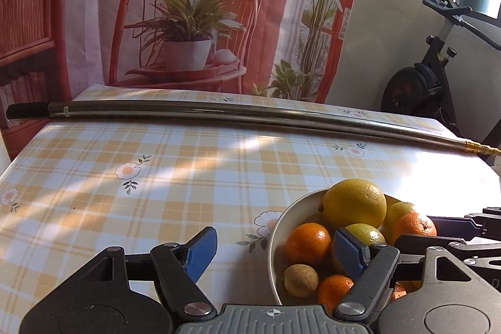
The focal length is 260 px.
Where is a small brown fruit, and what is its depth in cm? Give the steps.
Pixel: (301, 280)
Opposite edges: (283, 281), (319, 281)
Apparent span = 319 - 283 = 36 px
Physical span ≈ 2.6 cm
Distance = focal length · physical span / apparent span = 260 · 2.6 / 36 = 18.8 cm
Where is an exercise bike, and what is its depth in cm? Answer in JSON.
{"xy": [436, 88], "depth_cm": 103.4}
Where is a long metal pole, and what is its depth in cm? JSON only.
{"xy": [244, 117], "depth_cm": 38.7}
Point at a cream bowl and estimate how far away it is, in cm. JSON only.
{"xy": [276, 241], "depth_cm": 20.4}
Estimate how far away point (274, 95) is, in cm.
94.3
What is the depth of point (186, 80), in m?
0.66
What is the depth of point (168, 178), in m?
0.27
